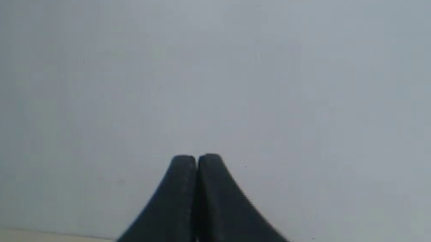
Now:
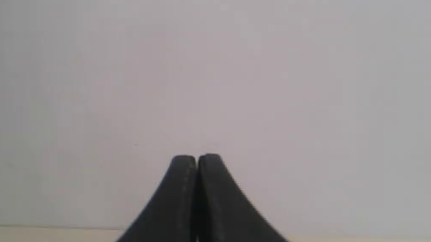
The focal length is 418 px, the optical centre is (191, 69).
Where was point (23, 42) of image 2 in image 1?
[123, 64]
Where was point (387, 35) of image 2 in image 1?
out of view
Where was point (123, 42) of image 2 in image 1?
[223, 61]
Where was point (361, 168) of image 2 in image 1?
out of view
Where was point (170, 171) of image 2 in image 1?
on the gripper
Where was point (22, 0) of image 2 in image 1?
[119, 24]
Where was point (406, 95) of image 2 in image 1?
out of view
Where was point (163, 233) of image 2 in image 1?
on the gripper
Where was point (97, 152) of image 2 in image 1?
hidden
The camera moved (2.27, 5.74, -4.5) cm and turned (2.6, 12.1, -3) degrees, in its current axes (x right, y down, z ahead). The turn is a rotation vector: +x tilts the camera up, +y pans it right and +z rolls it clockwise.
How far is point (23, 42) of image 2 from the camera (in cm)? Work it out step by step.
In image 1: (123, 64)
Lens distortion: small
Without the rotation = (123, 64) rotated by (-2.6, -12.1, 3) degrees = (28, 77)
Disparity in y = 77 - 42 = 35 px
Pixels from centre = 77 - 69 = 8 px
Depth = (focal length · move down - pixels from centre · move ahead) / disparity = (418 · 5.74 - 8 · (-4.5)) / 35 = (2399.32 - (-36)) / 35 = 2435.32 / 35 = 69.6 cm
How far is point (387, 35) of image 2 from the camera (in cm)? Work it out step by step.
In image 1: out of view, so can't triangulate
Depth by eye ≈ 59.2 cm
